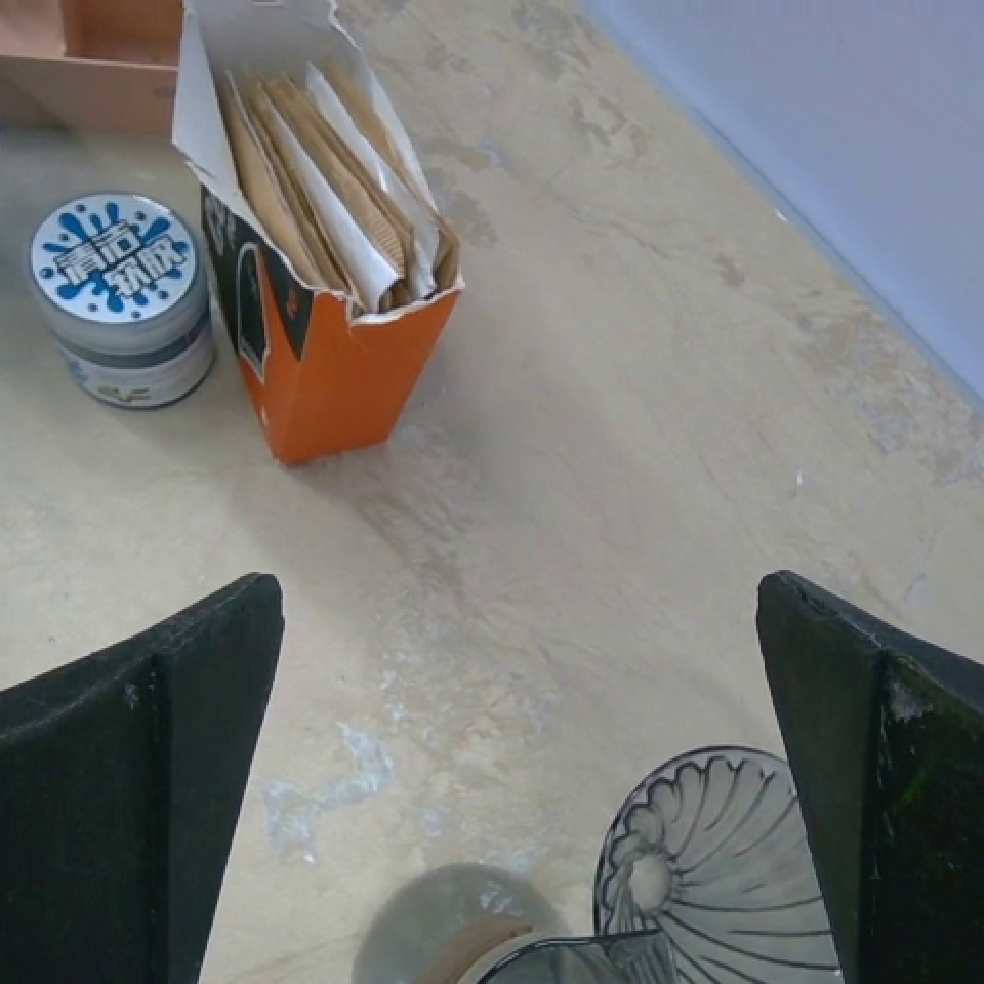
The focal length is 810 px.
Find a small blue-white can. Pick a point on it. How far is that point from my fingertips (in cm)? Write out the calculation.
Where the fingertips would meet: at (518, 588), depth ~ 15.0 cm
Small blue-white can: at (115, 267), depth ~ 30.9 cm
Forward = object depth - fingertip depth = 30.9 - 15.0 = 15.9 cm
Right of the fingertips ~ -15.7 cm
Down from the fingertips ~ -10.7 cm
Distance = sqrt(forward**2 + right**2 + down**2) = sqrt(15.9**2 + (-15.7)**2 + (-10.7)**2) = 24.8 cm
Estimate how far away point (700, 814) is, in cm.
33.0
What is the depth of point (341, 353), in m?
0.290
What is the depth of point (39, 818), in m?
0.076
